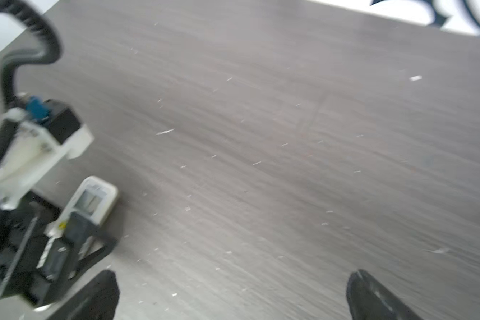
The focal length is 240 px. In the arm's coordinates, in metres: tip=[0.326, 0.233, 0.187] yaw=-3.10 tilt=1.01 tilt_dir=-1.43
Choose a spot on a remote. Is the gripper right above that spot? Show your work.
Remote: pixel (93, 203)
Where the gripper would land: (259, 291)
Gap right in the picture ≈ -0.186 m
Gap up in the picture ≈ 0.085 m
Picture right, in the arm's axes = (cos(yaw), sin(yaw)) = (cos(-3.10), sin(-3.10)) = (-0.999, -0.042)
Picture up, in the arm's axes = (-sin(yaw), cos(yaw)) = (0.042, -0.999)
Move = gap right × picture right + gap up × picture up = -0.186 × (-0.999, -0.042) + 0.085 × (0.042, -0.999) = (0.189, -0.077) m
Goal = tip + move = (0.326, 0.233) + (0.189, -0.077) = (0.515, 0.156) m
Distance to move = √(0.189² + (-0.077)²) = 0.204 m
Lined up (within 0.02 m)? 0.204 ≥ 0.02, so no
